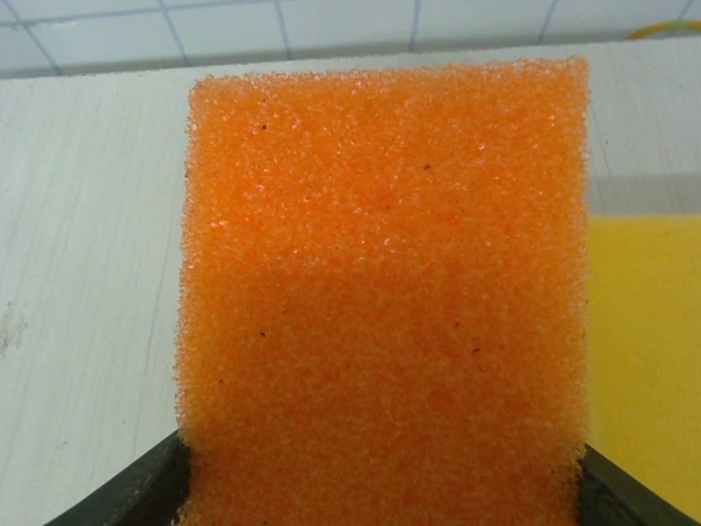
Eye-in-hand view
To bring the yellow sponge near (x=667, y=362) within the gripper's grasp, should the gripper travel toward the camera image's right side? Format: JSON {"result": "yes"}
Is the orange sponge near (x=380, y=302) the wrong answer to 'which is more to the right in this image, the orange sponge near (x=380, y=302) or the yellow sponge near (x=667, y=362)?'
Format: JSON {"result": "yes"}
